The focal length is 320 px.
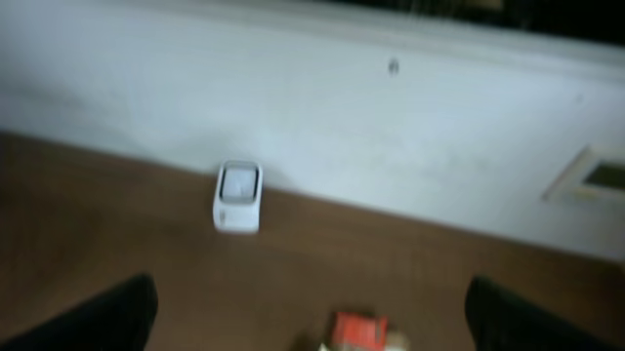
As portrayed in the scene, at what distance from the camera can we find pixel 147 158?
77.7 cm

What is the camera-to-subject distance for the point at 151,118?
2.252 feet

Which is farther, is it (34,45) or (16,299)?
(34,45)

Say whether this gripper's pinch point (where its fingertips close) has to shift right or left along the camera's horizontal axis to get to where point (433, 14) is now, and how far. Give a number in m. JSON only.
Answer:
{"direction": "right", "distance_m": 0.182}

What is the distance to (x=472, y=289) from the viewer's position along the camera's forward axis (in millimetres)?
92

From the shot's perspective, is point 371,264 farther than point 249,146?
No

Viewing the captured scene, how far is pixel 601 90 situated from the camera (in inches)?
17.87

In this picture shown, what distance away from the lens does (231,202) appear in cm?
62.1

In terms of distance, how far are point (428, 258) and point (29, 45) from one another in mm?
908

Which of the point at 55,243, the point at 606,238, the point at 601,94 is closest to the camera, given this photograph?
the point at 601,94

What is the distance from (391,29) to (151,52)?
1.391 feet

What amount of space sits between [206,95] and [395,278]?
1.662 ft

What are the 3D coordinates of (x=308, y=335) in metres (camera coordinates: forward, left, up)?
(0.515, 0.003, -0.264)

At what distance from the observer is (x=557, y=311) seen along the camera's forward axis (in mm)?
583

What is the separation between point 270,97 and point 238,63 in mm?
80

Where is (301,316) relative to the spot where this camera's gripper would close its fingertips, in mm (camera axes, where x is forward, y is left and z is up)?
(443, 14, -207)

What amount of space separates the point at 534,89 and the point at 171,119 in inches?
26.28

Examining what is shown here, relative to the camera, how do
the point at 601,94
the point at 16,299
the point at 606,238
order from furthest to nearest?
the point at 606,238, the point at 16,299, the point at 601,94

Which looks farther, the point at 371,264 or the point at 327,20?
the point at 371,264

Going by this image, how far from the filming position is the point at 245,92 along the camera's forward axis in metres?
0.591

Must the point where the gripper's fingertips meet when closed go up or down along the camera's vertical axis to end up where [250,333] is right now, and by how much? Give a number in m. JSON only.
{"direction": "down", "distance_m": 0.224}

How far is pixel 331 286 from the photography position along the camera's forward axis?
0.582 metres

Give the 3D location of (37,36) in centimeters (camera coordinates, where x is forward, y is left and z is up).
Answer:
(60.8, 52.7, 26.7)

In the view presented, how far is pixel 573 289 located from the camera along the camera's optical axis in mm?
620

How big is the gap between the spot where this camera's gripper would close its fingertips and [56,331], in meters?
0.060

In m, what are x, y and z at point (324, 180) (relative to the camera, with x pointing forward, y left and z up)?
(0.699, -0.033, -0.014)

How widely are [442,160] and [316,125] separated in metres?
0.247
